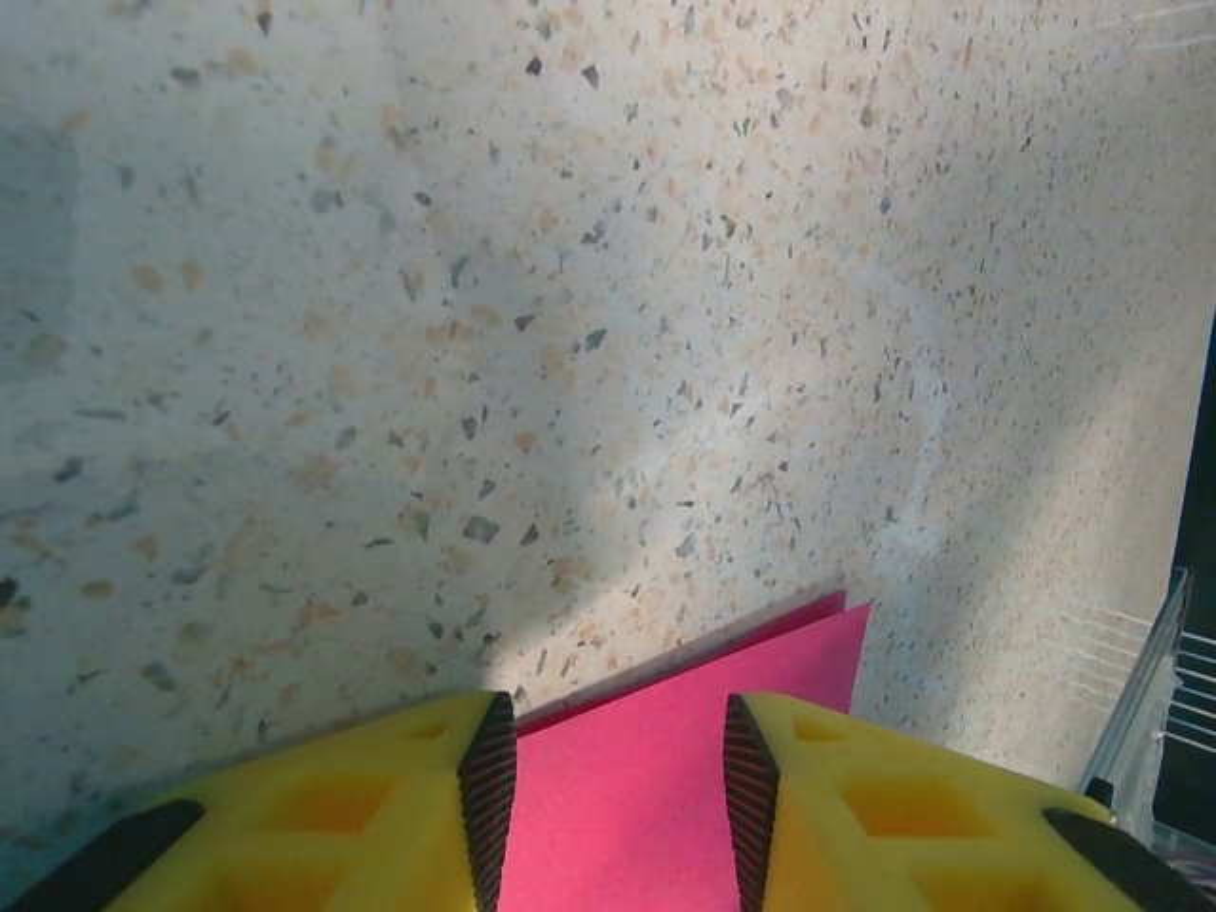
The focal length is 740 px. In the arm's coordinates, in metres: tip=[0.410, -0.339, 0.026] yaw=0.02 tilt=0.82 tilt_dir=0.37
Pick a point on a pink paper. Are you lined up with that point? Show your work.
Pink paper: at (618, 821)
Where the gripper would land if lowered straight down: (550, 687)
Gap right in the image: about 0.014 m
Gap up in the image: about -0.031 m
Image right, in the arm's axes = (cos(yaw), sin(yaw)) = (cos(0.02), sin(0.02)) = (1.000, 0.020)
Image up, in the arm's axes = (-sin(yaw), cos(yaw)) = (-0.020, 1.000)
Move = gap right * image right + gap up * image up = 0.014 * (1.000, 0.020) + (-0.031) * (-0.020, 1.000) = (0.015, -0.031) m
New position = tip + move = (0.410, -0.339) + (0.015, -0.031) = (0.425, -0.370) m
Length of the move = sqrt(0.015^2 + (-0.031)^2) = 0.034 m
Lined up (within 0.02 m)? 0.034 >= 0.02, so no
